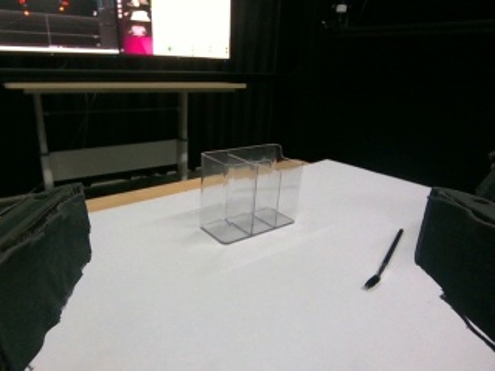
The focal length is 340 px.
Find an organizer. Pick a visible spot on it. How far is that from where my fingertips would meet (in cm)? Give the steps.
Where the fingertips would meet: at (251, 205), depth: about 11.2 cm
Organizer: at (249, 175), depth: about 39.4 cm
Ahead = object depth - fingertip depth = 39.4 - 11.2 = 28.2 cm
Right of the fingertips: about 2.5 cm
Down from the fingertips: about -1.8 cm
Straight-line distance = sqrt(ahead^2 + right^2 + down^2) = sqrt(28.2^2 + 2.5^2 + (-1.8)^2) = 28.4 cm
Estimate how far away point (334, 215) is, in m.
0.50
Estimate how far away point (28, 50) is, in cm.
141.4
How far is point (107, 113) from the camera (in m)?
1.99
